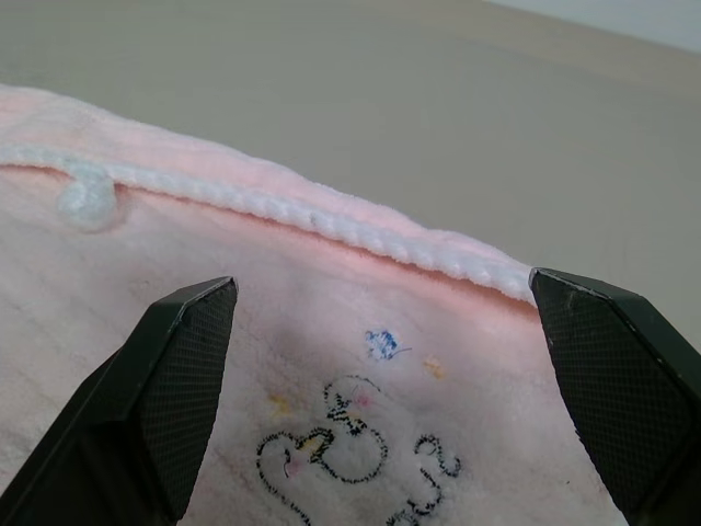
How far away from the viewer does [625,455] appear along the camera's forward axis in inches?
2.74

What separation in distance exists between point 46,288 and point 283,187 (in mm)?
96

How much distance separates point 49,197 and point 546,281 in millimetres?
188

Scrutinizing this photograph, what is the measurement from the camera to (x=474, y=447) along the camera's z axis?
0.400 feet

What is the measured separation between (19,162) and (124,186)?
0.049 metres

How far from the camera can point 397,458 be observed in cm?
12.2

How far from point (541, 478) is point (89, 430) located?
10.9 centimetres

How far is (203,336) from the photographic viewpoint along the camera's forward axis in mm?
82

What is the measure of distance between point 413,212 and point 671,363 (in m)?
0.137

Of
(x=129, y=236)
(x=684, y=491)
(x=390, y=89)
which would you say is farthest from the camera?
(x=390, y=89)

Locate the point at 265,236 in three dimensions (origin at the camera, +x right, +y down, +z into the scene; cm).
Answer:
(-3.2, -1.0, 17.2)

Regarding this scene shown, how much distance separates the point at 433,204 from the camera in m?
0.200

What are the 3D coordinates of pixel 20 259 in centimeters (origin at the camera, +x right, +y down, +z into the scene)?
(-11.7, -0.1, 15.4)

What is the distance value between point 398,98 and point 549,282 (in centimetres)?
22.7

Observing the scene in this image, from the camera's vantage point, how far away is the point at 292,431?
4.67 inches

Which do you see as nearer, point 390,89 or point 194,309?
point 194,309

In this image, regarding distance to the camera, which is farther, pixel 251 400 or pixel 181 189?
pixel 181 189

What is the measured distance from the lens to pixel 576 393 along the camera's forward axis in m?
0.084

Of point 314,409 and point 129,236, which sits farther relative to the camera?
point 129,236

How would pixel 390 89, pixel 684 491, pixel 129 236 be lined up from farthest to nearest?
pixel 390 89 > pixel 129 236 > pixel 684 491

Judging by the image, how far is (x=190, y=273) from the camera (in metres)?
0.149

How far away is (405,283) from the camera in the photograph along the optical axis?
15.0cm

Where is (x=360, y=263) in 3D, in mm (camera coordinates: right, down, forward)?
(5, 1, 159)
